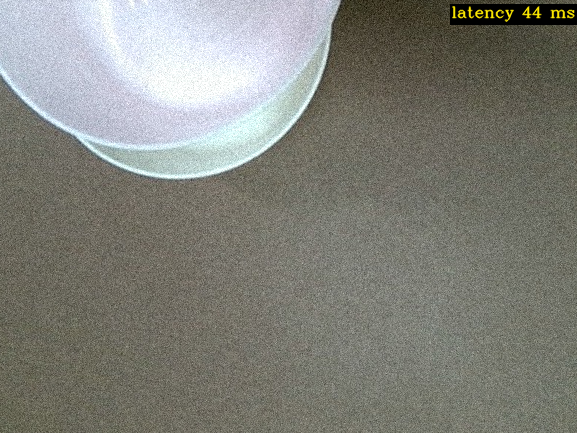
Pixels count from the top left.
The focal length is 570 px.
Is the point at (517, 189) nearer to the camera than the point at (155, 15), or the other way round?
Of the point at (155, 15) and the point at (517, 189), nearest the camera position is the point at (155, 15).
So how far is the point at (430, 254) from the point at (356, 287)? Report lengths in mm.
Measured point to point, the point at (430, 254) and the point at (356, 287) are 35 mm apart.
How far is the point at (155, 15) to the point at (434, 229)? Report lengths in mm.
From the point at (155, 15) to the point at (434, 229) it is 144 mm.
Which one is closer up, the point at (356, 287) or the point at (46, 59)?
From the camera's viewpoint, the closer of the point at (356, 287) and the point at (46, 59) is the point at (46, 59).
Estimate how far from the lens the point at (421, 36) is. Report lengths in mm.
The camera's distance to the point at (421, 36) comes out to 246 mm.
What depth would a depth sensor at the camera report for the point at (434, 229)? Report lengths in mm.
From the lens, the point at (434, 229) is about 250 mm away.
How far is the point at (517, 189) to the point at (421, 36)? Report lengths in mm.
Between the point at (517, 189) and the point at (421, 36), the distance is 79 mm.
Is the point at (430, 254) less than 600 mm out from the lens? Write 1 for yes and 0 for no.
1
